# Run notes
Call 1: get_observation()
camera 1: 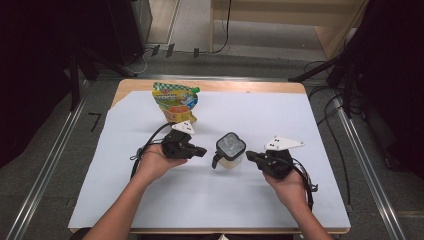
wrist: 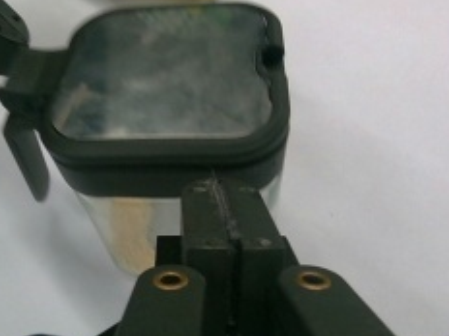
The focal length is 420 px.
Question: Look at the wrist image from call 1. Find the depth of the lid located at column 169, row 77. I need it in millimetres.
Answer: 144mm

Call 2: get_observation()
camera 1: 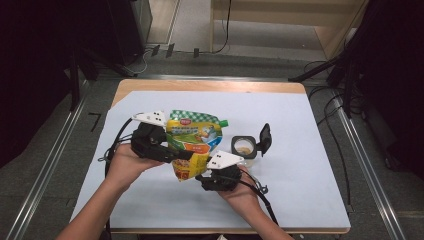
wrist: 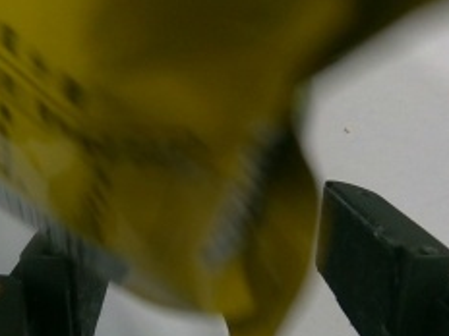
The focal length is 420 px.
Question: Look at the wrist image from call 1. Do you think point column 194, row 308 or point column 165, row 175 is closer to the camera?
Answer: Point column 194, row 308

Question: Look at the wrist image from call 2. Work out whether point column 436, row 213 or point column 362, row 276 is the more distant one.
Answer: Point column 436, row 213

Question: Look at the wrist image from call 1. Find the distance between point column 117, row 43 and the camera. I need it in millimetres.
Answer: 154mm

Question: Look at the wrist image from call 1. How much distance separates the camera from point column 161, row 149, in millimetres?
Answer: 125mm

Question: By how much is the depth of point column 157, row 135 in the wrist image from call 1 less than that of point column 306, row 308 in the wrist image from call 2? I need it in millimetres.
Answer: 30mm

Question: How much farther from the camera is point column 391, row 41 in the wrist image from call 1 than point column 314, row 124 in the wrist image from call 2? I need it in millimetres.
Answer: 55mm

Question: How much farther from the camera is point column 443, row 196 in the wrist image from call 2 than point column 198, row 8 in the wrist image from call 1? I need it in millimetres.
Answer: 43mm

